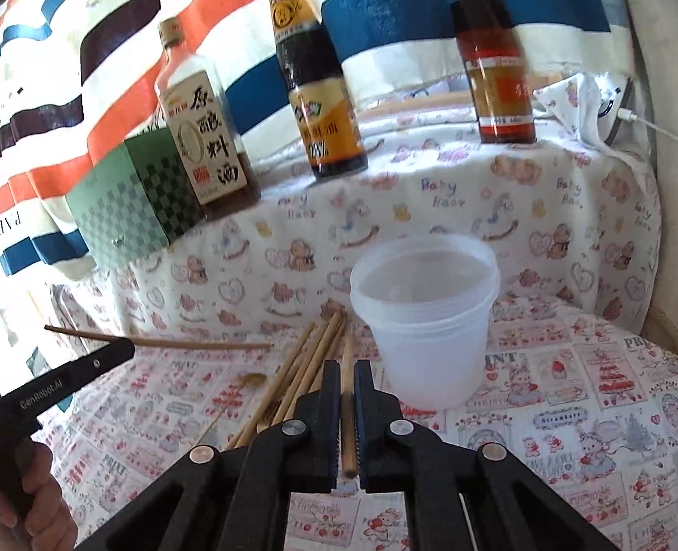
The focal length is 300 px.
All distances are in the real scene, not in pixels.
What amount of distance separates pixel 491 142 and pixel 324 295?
239mm

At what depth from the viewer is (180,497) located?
4.9 cm

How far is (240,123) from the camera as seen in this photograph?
1.004 feet

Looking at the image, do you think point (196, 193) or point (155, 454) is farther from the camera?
point (196, 193)

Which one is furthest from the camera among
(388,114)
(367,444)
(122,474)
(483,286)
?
(388,114)

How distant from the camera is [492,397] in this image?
0.19 meters

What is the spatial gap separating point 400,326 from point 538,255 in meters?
0.19

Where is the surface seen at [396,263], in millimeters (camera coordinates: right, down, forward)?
(43, -9, 221)

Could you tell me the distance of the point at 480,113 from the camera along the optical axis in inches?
9.61

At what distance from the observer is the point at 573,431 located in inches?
5.28

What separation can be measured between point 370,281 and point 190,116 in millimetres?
246

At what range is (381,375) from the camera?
0.804 ft

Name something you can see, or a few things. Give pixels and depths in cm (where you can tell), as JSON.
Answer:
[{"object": "plastic cup", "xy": [425, 333], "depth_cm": 15.3}, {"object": "striped cloth", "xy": [15, 123]}]

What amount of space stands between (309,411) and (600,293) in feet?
1.05

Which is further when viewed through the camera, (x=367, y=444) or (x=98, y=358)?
(x=98, y=358)

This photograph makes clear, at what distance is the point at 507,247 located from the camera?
0.25 meters

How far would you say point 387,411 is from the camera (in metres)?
0.09

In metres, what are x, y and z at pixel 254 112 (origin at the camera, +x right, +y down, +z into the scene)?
(-0.097, -0.188, 0.299)
